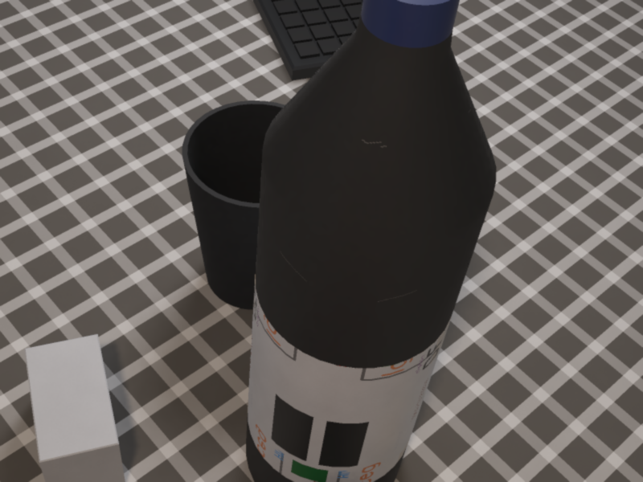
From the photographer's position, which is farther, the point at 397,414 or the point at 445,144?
the point at 397,414

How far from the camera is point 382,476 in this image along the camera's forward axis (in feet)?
1.53

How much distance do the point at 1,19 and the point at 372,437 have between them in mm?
503

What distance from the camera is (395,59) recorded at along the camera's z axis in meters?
0.29

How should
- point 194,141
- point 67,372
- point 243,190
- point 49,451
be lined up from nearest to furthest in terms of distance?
point 49,451, point 67,372, point 194,141, point 243,190

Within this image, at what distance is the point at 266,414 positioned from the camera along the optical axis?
1.428 ft

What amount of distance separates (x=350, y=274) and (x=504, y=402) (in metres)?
0.26

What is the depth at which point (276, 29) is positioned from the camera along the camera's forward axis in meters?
0.74

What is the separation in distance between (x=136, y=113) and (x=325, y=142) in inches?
15.90

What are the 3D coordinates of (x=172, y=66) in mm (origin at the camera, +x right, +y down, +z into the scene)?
(-118, -138, 720)

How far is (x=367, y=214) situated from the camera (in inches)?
12.15

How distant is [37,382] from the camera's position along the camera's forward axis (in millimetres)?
474

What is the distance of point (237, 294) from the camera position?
562mm

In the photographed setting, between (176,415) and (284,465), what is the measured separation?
96 millimetres

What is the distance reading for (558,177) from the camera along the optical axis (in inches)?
26.69

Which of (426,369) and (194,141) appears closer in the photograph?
(426,369)

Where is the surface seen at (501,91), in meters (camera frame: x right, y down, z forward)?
(0.146, -0.121, 0.737)

